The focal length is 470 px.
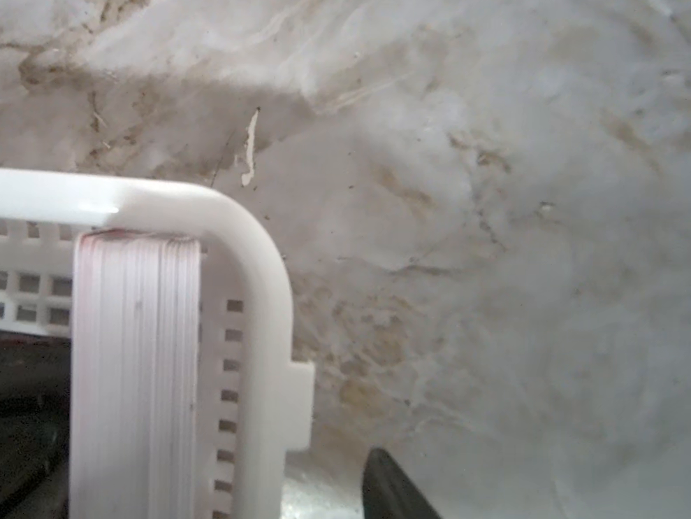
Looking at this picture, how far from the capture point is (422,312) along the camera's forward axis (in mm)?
129

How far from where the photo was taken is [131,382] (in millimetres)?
72

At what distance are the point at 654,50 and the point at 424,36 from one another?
53 millimetres

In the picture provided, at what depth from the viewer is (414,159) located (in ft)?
0.415

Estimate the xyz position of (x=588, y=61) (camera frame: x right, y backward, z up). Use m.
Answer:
(0.057, -0.129, 0.046)

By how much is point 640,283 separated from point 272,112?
0.096 meters

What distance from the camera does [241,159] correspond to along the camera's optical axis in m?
0.122

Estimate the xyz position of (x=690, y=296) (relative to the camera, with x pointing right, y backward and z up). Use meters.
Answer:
(0.077, -0.135, -0.007)

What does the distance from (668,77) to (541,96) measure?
0.028m

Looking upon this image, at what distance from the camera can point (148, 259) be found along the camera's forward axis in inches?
2.84

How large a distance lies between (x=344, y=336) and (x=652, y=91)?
92mm

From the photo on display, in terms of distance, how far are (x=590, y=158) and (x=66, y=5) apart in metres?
0.142

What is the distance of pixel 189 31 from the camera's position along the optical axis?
118 millimetres

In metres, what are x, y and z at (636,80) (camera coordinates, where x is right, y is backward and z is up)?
(0.067, -0.130, 0.041)

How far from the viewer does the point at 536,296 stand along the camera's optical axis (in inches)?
5.19

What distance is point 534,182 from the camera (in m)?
0.130

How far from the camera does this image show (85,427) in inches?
2.78
